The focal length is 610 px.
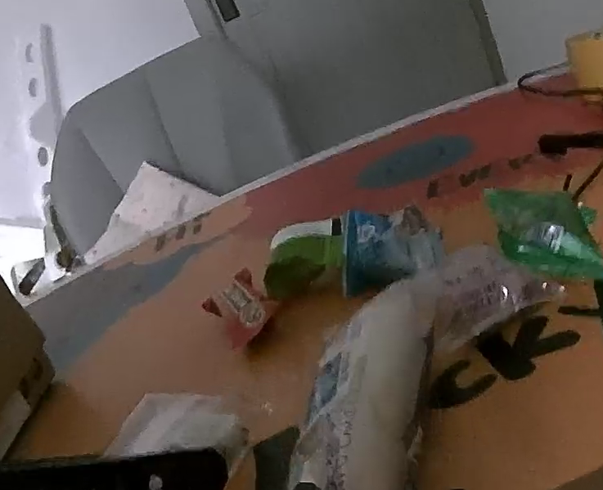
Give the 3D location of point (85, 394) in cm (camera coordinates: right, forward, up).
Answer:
(-13.7, 35.8, -8.8)

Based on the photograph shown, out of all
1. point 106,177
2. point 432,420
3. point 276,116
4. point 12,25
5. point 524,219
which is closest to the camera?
point 432,420

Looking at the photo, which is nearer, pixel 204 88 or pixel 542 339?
pixel 542 339

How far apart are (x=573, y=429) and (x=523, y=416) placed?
2.0 cm

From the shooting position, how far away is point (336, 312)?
312mm

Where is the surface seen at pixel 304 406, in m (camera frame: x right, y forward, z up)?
(0.001, 0.254, -0.068)

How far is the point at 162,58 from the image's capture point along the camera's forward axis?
3.869 ft

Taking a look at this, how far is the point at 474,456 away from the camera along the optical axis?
0.621ft

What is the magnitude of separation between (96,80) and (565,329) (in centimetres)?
195.6

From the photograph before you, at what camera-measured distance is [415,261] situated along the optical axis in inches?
11.24

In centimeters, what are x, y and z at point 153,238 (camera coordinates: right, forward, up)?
(-14.4, 58.6, 0.9)

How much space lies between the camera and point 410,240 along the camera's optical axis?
0.953 feet

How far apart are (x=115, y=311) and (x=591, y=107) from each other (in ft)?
1.32

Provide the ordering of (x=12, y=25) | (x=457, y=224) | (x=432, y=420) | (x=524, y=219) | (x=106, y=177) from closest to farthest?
(x=432, y=420) → (x=524, y=219) → (x=457, y=224) → (x=106, y=177) → (x=12, y=25)

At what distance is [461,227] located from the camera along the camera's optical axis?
1.116 ft

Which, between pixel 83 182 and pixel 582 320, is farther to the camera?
pixel 83 182

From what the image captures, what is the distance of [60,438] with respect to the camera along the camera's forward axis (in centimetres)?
32.4

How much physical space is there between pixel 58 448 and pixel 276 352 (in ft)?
0.46

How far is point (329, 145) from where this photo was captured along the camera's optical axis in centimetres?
205.5

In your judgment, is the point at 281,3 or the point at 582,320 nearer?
the point at 582,320

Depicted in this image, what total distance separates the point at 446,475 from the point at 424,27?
1.94 metres

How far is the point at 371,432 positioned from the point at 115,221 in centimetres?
104.6

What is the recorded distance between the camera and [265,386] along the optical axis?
0.922 feet
